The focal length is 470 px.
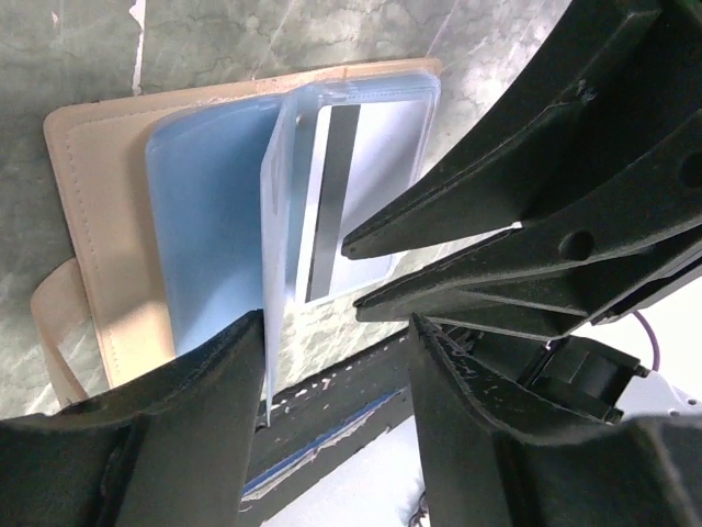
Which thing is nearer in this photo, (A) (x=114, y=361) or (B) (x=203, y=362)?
(B) (x=203, y=362)

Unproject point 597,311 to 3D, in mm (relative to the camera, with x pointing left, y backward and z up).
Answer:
(-82, -156, -16)

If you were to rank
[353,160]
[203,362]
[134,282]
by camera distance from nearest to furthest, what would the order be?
[203,362] < [134,282] < [353,160]

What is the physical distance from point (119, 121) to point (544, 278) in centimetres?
13.9

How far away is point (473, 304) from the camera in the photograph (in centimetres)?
16.9

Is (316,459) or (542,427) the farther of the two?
(316,459)

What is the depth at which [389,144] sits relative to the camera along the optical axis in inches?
7.34

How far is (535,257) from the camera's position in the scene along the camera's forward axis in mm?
135

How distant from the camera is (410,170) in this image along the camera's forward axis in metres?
0.205

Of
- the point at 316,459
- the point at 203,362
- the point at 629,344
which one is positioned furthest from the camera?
the point at 629,344

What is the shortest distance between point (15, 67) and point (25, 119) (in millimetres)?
11

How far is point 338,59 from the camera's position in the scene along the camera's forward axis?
0.170 m

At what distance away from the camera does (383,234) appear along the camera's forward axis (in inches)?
7.00

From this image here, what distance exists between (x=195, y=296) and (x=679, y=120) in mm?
156

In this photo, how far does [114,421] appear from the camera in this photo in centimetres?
6.6

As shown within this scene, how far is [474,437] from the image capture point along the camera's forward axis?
67 millimetres

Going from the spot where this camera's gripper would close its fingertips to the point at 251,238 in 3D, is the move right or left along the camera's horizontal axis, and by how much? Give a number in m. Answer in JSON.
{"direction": "left", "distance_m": 0.031}

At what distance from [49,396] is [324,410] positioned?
0.609ft

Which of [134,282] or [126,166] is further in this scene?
[134,282]

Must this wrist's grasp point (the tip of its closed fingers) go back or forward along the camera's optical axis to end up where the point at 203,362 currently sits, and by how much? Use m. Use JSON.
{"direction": "back", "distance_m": 0.050}

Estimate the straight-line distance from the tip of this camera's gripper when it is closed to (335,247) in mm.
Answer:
59

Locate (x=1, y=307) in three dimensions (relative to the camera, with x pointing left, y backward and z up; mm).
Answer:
(92, -124, -12)

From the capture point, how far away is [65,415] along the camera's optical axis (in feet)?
0.232

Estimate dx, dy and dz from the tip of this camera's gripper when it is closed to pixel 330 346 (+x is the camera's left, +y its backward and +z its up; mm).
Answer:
(7, -125, -29)

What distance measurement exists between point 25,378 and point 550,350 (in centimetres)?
41.2

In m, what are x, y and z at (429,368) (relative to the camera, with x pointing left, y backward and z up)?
(-0.017, -0.105, -0.023)

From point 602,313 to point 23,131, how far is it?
7.28 inches
